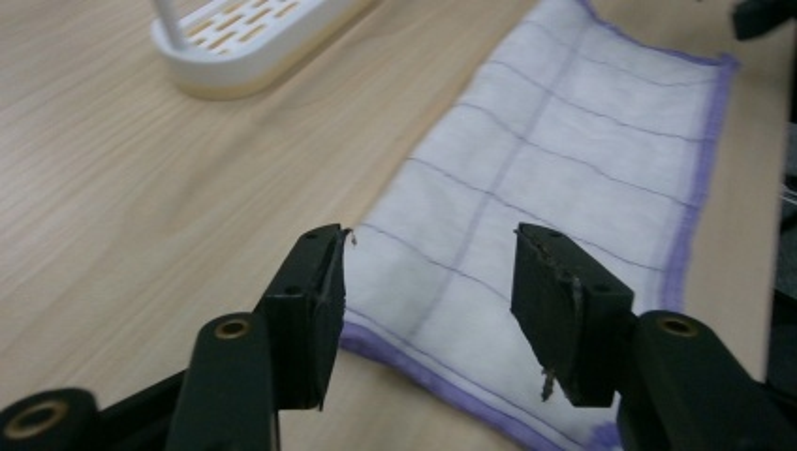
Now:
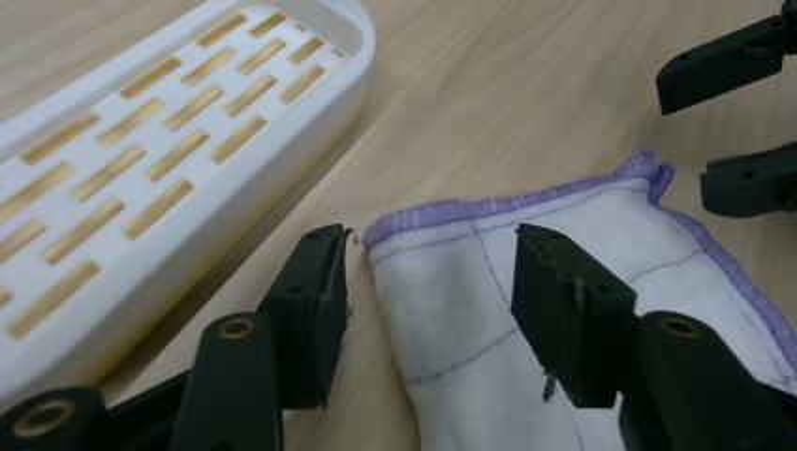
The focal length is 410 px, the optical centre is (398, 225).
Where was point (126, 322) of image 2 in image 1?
[275, 55]
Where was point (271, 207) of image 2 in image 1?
[330, 36]
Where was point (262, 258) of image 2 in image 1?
[328, 53]
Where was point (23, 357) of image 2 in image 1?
[244, 49]
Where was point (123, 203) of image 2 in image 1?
[265, 24]
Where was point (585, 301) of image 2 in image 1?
on the gripper
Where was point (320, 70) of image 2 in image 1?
out of view
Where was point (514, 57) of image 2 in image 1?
out of view
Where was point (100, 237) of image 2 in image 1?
[258, 34]
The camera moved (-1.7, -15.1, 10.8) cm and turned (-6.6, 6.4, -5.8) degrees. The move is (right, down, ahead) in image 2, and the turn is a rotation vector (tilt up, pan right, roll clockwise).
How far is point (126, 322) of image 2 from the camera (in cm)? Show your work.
In image 1: (275, 55)
Lens distortion: small
Corrected for the turn = (275, 55) rotated by (6.6, -6.4, 5.8) degrees = (236, -27)
Disparity in y = -27 − 322 = -349 px
Pixels from centre = -27 − 225 = -252 px
Depth = (focal length × move down − pixels from centre × move ahead) / disparity = (410 × (-15.1) − (-252) × 10.8) / (-349) = (-6191 − (-2721.6)) / (-349) = -3469.4 / (-349) = 9.9 cm
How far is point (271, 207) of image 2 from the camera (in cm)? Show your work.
In image 1: (330, 36)
Lens distortion: small
Corrected for the turn = (330, 36) rotated by (6.6, -6.4, 5.8) degrees = (300, -39)
Disparity in y = -39 − 207 = -246 px
Pixels from centre = -39 − 225 = -264 px
Depth = (focal length × move down − pixels from centre × move ahead) / disparity = (410 × (-15.1) − (-264) × 10.8) / (-246) = (-6191 − (-2851.2)) / (-246) = -3339.8 / (-246) = 13.6 cm
